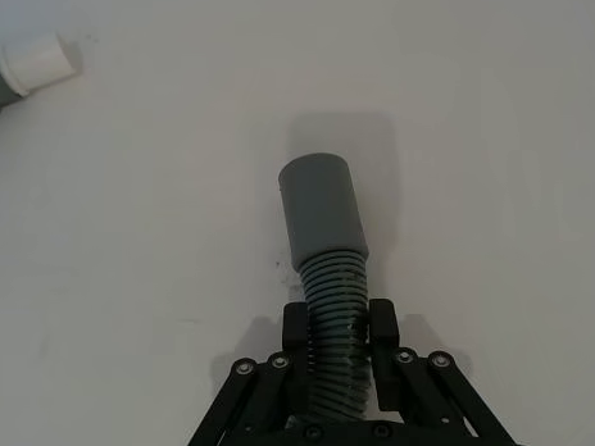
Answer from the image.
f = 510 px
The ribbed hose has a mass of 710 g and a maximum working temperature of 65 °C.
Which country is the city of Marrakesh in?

Morocco

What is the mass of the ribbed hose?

710 g

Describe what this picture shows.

A black gripper has its fingers on either side of a ribbed grey hose with a smooth grey end, above a pale surface, with part of a white and grey object at the upper left.

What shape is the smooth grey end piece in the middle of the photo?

It is shaped like a cylinder.

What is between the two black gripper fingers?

A ribbed grey hose

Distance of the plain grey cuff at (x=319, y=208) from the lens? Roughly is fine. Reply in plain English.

Depth: 17 cm.

